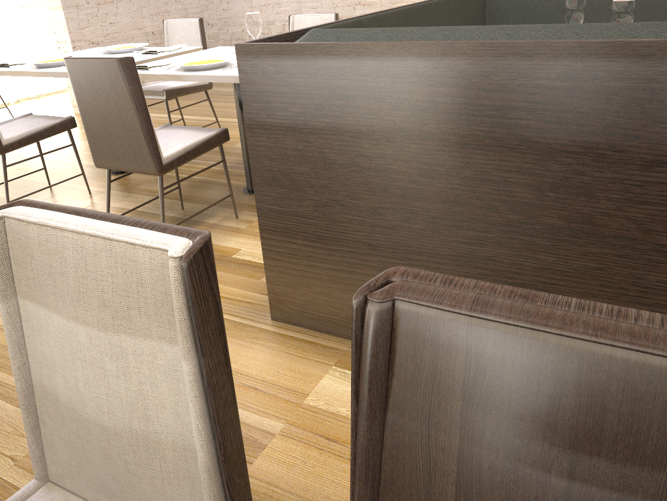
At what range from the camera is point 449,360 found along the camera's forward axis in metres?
0.49

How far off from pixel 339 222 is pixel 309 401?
21.5 inches

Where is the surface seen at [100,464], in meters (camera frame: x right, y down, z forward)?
(-0.33, 0.33, 0.81)

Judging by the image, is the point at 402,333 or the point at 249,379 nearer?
the point at 402,333

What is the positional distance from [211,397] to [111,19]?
243 inches

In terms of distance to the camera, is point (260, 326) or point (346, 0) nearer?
point (260, 326)

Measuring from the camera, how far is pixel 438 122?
5.00ft

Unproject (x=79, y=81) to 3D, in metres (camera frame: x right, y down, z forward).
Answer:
(-1.08, -0.61, 2.45)

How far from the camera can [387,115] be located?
1587 mm

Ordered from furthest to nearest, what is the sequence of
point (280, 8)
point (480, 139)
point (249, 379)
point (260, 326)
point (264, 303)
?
1. point (280, 8)
2. point (264, 303)
3. point (260, 326)
4. point (249, 379)
5. point (480, 139)

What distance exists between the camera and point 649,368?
0.42 m

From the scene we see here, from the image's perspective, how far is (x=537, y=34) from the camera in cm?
146

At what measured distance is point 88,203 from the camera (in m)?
3.43

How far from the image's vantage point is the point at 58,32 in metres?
5.61

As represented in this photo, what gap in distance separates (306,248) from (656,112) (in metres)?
1.08

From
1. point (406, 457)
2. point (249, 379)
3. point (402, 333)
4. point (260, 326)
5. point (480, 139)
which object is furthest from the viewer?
point (260, 326)

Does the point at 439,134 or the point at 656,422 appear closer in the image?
the point at 656,422

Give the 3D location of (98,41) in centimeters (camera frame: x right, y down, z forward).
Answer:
(-239, -187, 585)

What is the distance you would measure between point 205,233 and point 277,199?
1.25 meters

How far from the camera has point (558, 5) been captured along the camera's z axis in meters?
3.23

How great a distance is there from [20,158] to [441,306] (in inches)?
187

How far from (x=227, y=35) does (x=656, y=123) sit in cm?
644

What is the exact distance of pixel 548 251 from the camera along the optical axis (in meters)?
1.52
